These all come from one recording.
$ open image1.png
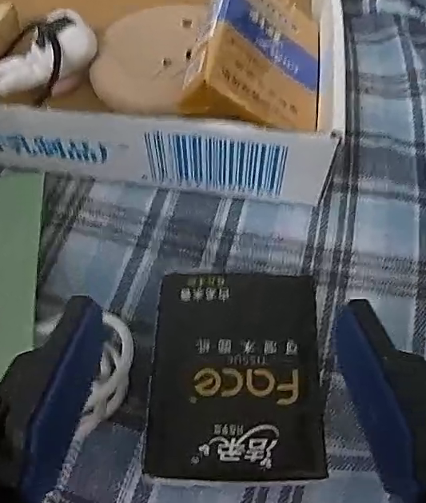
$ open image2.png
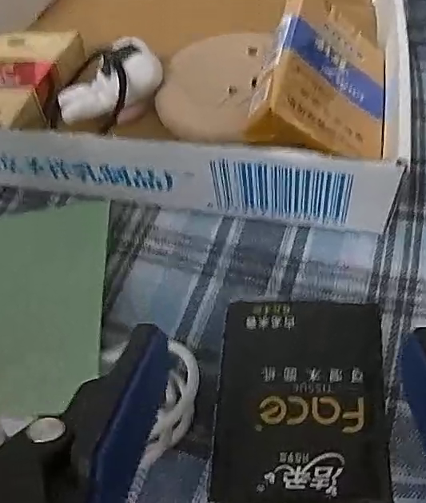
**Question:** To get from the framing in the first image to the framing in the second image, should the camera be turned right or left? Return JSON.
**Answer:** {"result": "left"}

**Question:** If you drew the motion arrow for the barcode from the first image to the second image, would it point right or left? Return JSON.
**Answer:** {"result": "right"}

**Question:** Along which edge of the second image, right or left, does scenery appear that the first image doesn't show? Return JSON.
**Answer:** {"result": "left"}

